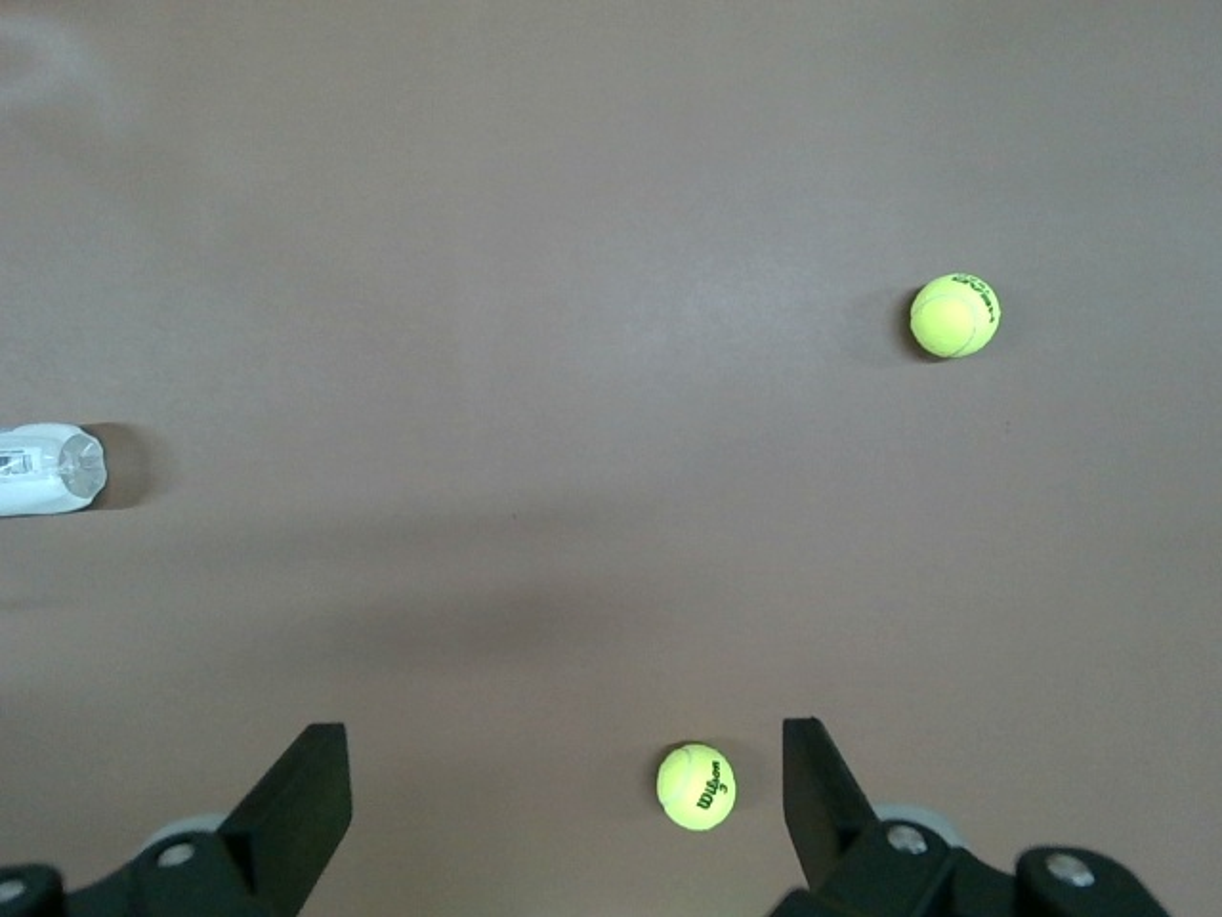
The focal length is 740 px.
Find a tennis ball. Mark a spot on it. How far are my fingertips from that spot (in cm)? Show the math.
Where the fingertips would meet: pixel (566, 730), depth ~ 16.4 cm
Tennis ball: pixel (957, 310), depth ~ 57.1 cm
Forward = object depth - fingertip depth = 57.1 - 16.4 = 40.7 cm
Right of the fingertips ~ 27.7 cm
Down from the fingertips ~ -17.7 cm
Straight-line distance = sqrt(forward**2 + right**2 + down**2) = sqrt(40.7**2 + 27.7**2 + (-17.7)**2) = 52.3 cm
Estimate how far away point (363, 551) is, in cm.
65.5
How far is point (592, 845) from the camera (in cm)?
68.0
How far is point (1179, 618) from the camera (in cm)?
65.2
